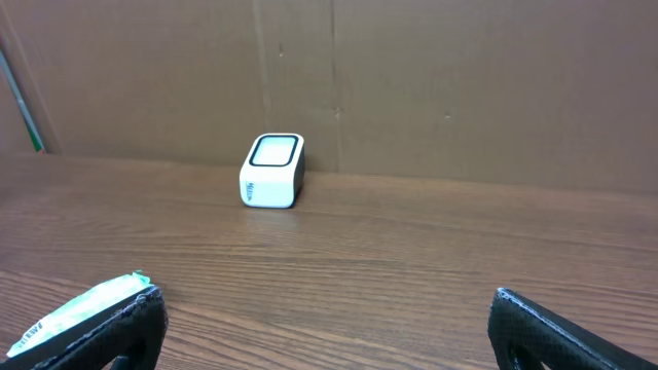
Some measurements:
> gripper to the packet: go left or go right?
left
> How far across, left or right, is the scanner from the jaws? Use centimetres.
left: 8.5 centimetres
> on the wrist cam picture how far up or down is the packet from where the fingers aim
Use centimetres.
down: 15.4 centimetres
